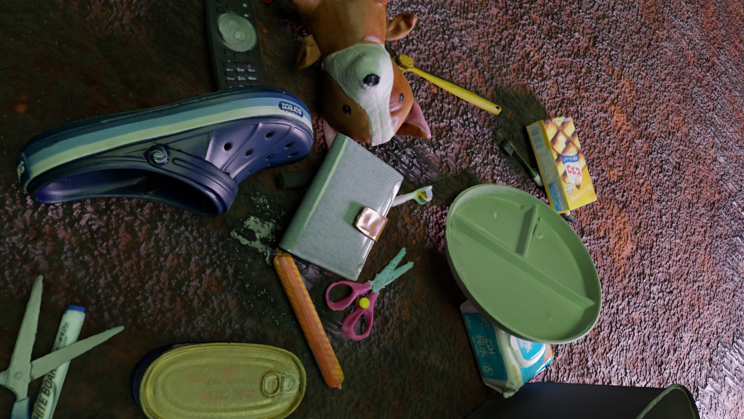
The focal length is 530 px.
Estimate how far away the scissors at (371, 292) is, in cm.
60.7
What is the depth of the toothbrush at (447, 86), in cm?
71.3
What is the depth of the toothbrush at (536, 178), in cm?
79.9
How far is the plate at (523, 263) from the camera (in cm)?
67.9
